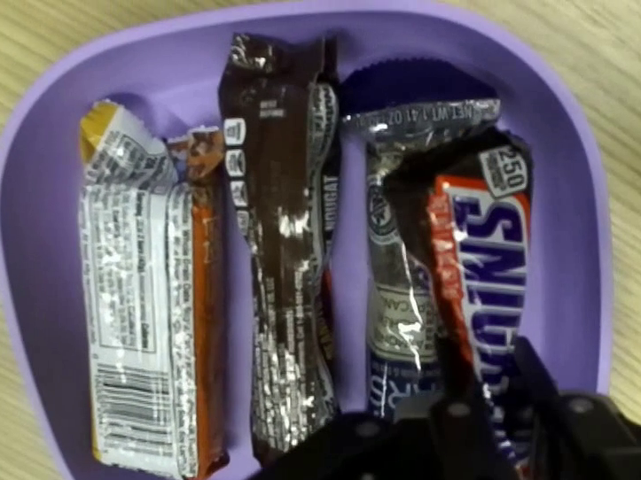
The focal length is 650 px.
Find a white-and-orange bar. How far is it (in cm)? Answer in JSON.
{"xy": [133, 327], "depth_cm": 20.2}
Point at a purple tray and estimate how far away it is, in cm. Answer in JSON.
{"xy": [27, 247], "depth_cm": 20.4}
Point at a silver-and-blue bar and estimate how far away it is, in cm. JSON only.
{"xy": [405, 310], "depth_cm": 19.4}
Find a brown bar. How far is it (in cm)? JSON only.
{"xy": [285, 220], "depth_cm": 18.3}
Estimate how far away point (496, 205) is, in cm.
14.7
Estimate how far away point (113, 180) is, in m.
0.192
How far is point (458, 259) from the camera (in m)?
0.147
